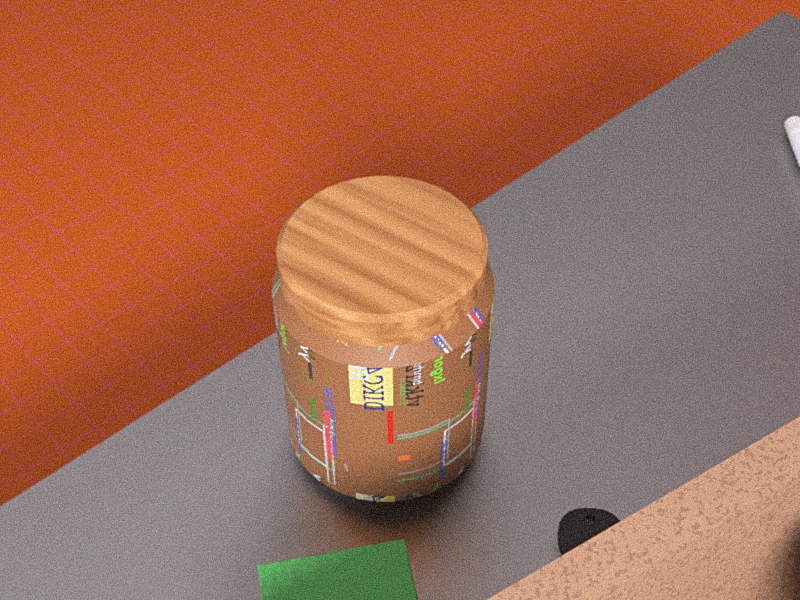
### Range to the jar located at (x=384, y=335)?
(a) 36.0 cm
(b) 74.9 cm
(a) 36.0 cm

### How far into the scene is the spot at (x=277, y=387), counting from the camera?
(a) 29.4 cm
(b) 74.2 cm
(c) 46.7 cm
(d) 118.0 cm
(c) 46.7 cm

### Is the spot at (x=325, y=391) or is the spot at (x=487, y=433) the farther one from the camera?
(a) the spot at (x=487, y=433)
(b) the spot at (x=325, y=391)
(a) the spot at (x=487, y=433)

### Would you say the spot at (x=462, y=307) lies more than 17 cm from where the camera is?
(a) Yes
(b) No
(a) Yes

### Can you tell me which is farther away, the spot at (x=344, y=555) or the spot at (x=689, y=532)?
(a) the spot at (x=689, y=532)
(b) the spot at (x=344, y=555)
(b) the spot at (x=344, y=555)

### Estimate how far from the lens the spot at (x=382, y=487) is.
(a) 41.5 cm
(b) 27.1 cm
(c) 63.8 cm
(a) 41.5 cm

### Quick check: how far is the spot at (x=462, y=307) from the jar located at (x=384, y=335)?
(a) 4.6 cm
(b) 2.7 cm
(b) 2.7 cm

